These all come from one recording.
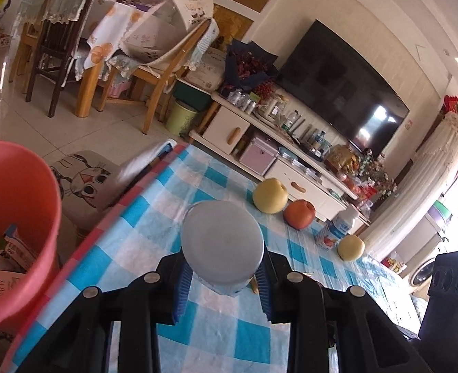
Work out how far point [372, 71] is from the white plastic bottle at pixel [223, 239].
2.011 m or so.
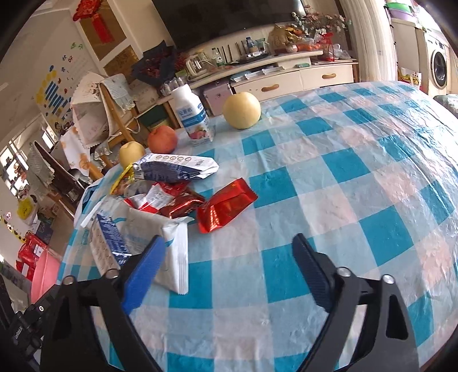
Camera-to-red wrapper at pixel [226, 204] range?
It's 0.207 m away.
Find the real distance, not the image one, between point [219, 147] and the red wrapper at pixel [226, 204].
They're about 0.172 m apart.
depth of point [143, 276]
Approximately 0.075 m.
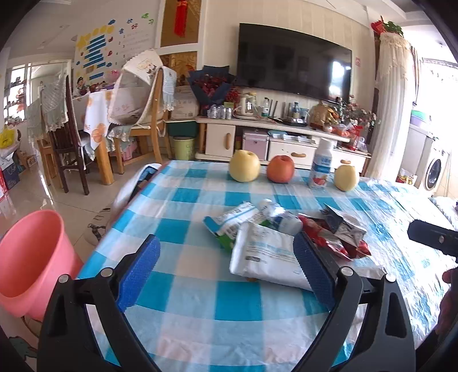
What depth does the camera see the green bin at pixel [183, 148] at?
The green bin at pixel [183, 148] sits about 1.586 m away.
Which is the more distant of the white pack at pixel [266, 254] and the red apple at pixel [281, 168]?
That's the red apple.
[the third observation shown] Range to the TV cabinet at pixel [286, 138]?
Looks like 1.459 m.
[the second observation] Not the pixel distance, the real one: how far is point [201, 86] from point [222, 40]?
Roughly 0.505 m.
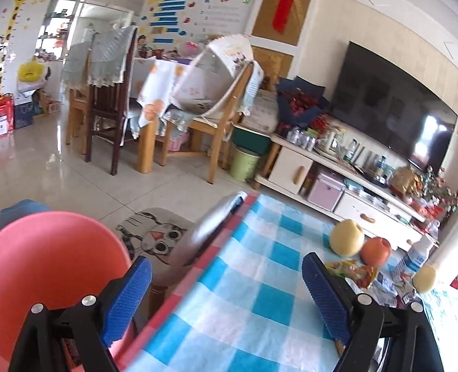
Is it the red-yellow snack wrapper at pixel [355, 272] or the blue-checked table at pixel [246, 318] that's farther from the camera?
The red-yellow snack wrapper is farther.
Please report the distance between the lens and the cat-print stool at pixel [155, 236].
It's roughly 0.544 m from the lens.
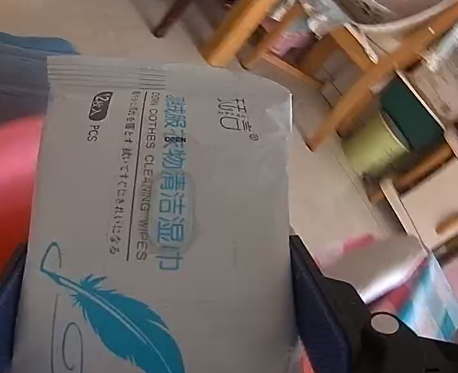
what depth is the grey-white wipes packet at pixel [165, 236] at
The camera is 0.105 m from the grey-white wipes packet at pixel [165, 236].
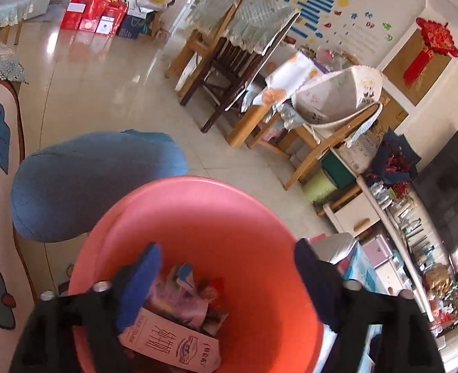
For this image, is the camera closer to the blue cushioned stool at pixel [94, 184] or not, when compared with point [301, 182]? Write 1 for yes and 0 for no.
1
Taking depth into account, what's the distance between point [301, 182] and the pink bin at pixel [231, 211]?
Estimated: 1.625 m.
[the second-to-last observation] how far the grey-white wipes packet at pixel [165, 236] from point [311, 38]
About 1.897 m apart.
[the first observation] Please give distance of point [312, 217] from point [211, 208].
I get 0.460 m.
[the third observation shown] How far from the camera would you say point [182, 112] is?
I'd estimate 1.506 m.
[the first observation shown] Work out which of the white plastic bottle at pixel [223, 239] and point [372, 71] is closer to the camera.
The white plastic bottle at pixel [223, 239] is nearer.
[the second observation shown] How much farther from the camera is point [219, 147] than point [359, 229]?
by 0.201 m
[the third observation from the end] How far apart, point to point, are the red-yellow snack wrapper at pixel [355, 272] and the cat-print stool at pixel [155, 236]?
Best guess: 0.499 m.
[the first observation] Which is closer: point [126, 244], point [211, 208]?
Point [211, 208] is closest.
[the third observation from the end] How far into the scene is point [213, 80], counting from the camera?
It's about 1.249 m away.
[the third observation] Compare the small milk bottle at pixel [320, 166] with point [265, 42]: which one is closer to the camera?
It's the small milk bottle at pixel [320, 166].
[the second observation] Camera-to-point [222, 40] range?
It's 1.144 m away.
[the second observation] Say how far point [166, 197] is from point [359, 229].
0.275 m or so.
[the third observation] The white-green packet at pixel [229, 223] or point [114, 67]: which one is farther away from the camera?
The more distant is point [114, 67].
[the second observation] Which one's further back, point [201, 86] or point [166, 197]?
The farther one is point [201, 86].
